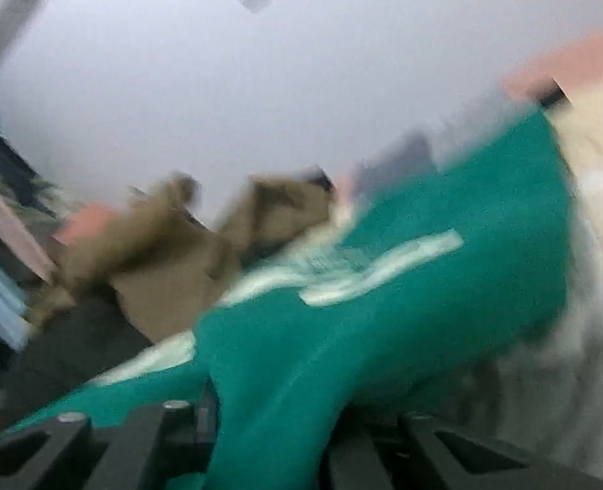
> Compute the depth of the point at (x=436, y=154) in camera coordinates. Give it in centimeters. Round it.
That's 73 cm.
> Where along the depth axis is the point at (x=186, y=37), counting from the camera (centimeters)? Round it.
Approximately 177 cm.
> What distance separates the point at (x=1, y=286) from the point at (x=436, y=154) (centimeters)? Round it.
Around 159 cm, point to point.
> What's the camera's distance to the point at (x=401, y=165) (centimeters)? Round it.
Somewhere near 79 cm.
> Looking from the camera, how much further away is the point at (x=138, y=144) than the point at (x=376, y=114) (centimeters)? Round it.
The point at (x=138, y=144) is farther by 29 cm.
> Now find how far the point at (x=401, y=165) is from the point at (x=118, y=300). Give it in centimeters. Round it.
Just about 53 cm.
